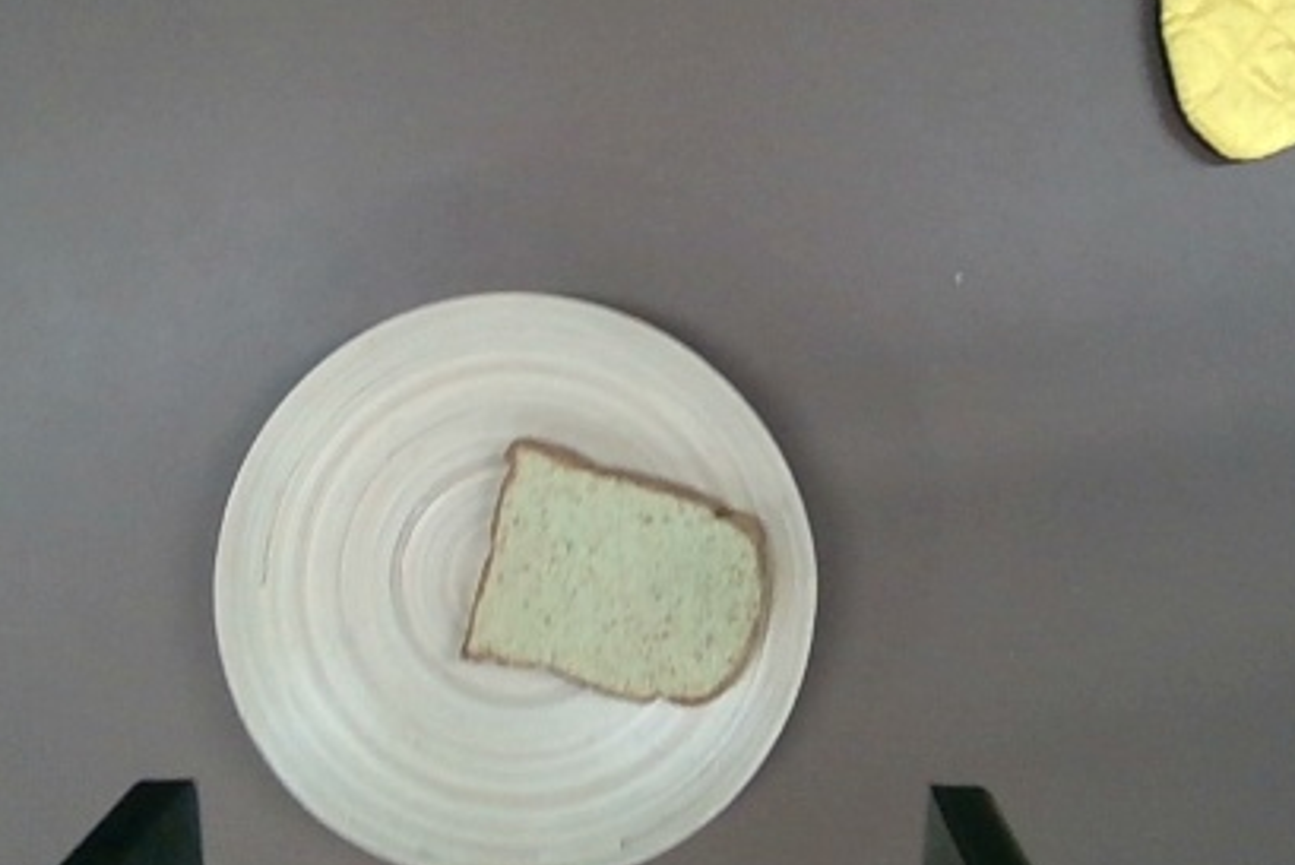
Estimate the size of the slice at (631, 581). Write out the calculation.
Real size ≈ 14.3 cm
Edges: (491, 547), (764, 614)
Size in pixels = √((764 − 491)² + (614 − 547)²) = 281 px
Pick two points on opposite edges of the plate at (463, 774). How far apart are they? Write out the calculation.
Real size ≈ 30.5 cm
Edges: (216, 590), (815, 590)
Size in pixels = 815 − 216 = 599 px
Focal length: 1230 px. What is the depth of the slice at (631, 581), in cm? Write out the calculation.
Distance = focal length × real size ÷ size in pixels = 1230 × 14.3 ÷ 281 = 62.6 cm
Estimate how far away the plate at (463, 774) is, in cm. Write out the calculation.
Distance = focal length × real size ÷ size in pixels = 1230 × 30.5 ÷ 599 = 62.6 cm
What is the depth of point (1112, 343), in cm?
66.1
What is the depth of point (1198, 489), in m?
0.666
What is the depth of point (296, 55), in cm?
63.8
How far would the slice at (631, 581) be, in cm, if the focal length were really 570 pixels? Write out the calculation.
Distance = focal length × real size ÷ size in pixels = 570 × 14.3 ÷ 281 = 29.0 cm
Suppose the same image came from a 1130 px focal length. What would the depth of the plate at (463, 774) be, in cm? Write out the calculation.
Distance = focal length × real size ÷ size in pixels = 1130 × 30.5 ÷ 599 = 57.5 cm
